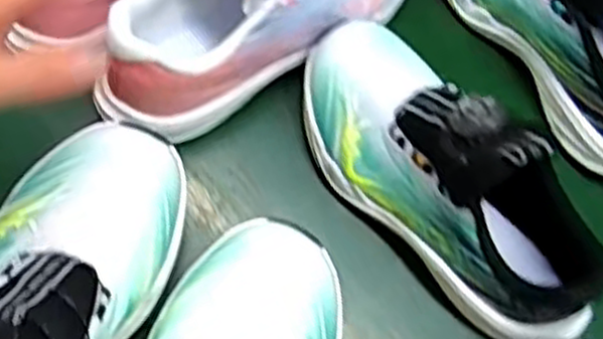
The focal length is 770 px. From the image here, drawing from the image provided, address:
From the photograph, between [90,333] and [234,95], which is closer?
[90,333]

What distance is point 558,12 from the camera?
0.468 meters

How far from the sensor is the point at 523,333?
1.522 feet

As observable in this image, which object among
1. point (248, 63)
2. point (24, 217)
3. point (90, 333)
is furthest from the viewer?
point (248, 63)

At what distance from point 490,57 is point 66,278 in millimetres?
325

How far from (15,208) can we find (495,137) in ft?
0.834

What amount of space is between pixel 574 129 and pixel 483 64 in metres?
0.073

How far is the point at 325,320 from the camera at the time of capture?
1.349 feet

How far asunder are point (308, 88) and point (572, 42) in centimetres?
15.9

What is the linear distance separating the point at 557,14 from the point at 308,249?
0.677ft

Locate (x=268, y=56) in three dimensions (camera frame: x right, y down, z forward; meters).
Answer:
(-0.021, -0.070, 0.476)

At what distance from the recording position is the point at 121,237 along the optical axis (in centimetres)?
38.9

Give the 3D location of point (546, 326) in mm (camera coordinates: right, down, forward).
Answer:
(138, 89, 462)

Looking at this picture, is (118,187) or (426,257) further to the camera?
(426,257)

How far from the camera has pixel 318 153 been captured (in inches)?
19.21

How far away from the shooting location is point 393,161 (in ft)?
1.511

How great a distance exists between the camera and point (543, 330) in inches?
18.15

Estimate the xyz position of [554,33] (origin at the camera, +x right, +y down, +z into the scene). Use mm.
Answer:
(152, -83, 480)

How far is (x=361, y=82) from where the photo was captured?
470 mm

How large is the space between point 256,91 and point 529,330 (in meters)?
0.217

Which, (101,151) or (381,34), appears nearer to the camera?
(101,151)

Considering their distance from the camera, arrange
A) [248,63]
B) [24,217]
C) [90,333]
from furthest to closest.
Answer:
[248,63] > [24,217] > [90,333]

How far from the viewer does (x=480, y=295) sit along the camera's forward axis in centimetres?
46.2
